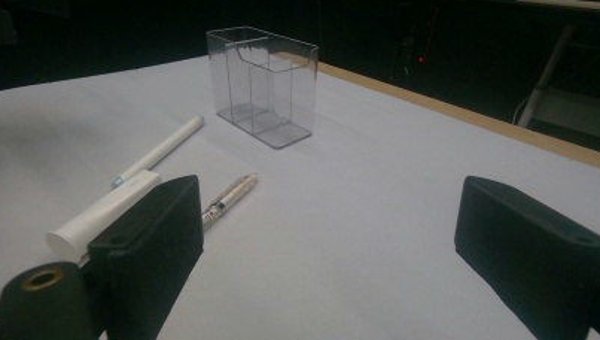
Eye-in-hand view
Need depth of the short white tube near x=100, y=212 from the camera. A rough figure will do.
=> 23 centimetres
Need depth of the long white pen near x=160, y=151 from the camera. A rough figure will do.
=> 32 centimetres
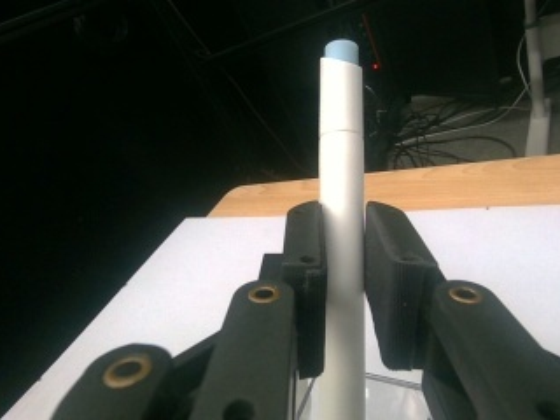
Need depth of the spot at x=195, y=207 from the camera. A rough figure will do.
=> 118 centimetres
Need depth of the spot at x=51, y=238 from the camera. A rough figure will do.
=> 85 centimetres
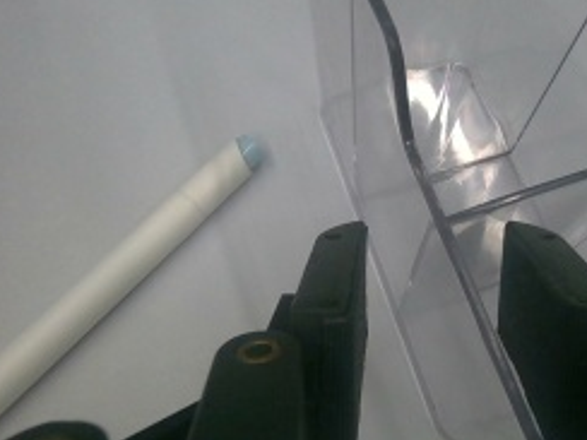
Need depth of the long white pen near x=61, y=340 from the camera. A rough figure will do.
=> 16 centimetres
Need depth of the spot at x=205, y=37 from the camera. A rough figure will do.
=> 21 centimetres
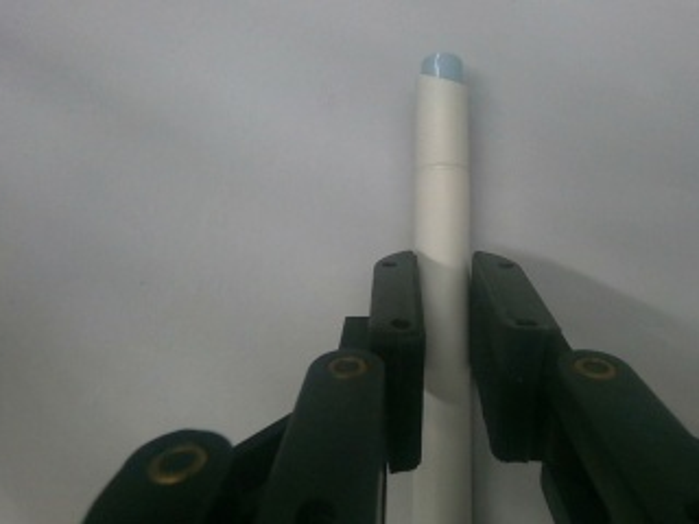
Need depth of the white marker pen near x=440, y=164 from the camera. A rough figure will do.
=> 9 centimetres
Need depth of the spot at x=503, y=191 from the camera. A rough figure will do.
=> 11 centimetres
